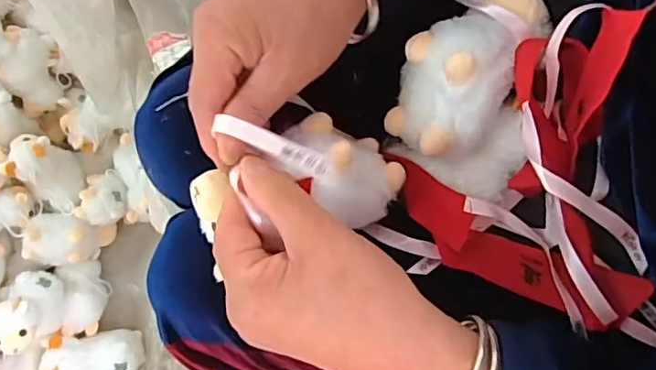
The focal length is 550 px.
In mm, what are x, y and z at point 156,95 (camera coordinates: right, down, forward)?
(-117, -61, 369)

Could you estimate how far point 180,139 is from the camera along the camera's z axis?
355 mm

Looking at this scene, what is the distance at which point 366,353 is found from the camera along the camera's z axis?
0.806ft

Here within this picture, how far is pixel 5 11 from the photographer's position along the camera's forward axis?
69.8 cm

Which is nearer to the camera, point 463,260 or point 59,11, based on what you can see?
point 463,260

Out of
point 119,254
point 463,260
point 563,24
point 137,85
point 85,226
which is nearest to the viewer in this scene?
point 563,24

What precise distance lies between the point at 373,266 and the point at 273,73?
0.112 meters

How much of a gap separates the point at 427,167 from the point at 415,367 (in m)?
0.162

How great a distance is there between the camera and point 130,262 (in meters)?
0.789

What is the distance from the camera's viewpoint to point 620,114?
31.0 cm

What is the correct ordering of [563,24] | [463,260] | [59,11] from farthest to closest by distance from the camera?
[59,11]
[463,260]
[563,24]

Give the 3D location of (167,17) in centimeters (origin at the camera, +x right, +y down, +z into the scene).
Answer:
(-19.2, -20.0, 64.1)

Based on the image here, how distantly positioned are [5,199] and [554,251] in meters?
0.648

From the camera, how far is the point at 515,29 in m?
0.335

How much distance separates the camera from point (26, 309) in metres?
0.634

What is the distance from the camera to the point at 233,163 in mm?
290

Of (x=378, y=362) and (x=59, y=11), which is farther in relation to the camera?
(x=59, y=11)

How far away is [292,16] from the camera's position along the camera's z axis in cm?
27.7

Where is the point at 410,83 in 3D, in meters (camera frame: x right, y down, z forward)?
(0.052, -0.064, 0.346)

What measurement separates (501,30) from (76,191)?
1.960 feet

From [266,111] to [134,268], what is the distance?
57.9 cm

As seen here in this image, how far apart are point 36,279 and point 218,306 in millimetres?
483

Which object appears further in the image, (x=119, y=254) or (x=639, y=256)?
(x=119, y=254)
